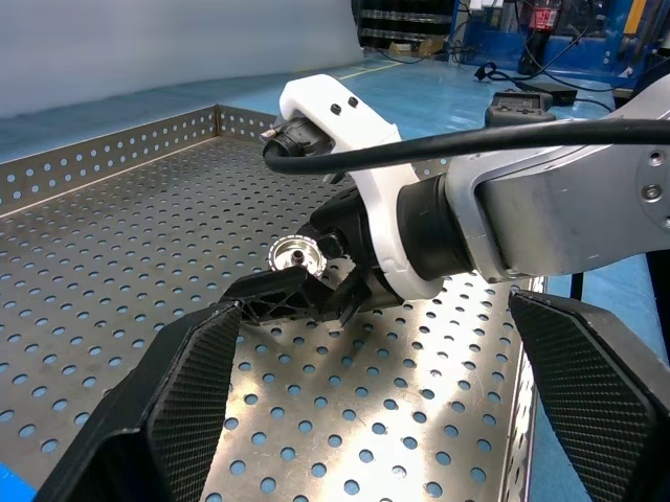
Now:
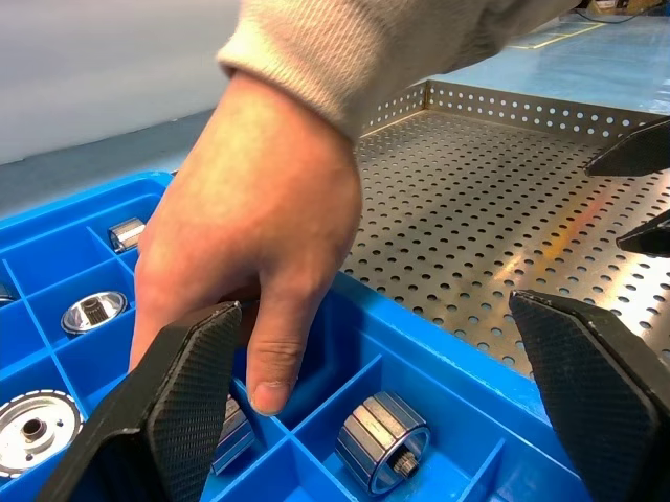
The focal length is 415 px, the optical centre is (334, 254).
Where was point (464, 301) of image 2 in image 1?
hidden
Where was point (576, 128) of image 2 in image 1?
hidden
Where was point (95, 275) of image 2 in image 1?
out of view
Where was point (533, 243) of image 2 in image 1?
hidden
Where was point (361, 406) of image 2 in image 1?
out of view
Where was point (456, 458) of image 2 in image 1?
out of view
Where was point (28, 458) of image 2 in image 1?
out of view
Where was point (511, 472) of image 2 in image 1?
out of view
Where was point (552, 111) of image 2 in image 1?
hidden
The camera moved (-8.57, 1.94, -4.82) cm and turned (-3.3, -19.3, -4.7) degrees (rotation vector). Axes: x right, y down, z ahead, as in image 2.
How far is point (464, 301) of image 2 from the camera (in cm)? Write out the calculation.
Same point in image 1: hidden, so can't triangulate
Depth by eye ≈ 26.4 cm
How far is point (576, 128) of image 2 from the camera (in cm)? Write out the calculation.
Same point in image 1: hidden, so can't triangulate
Depth by eye ≈ 49.4 cm
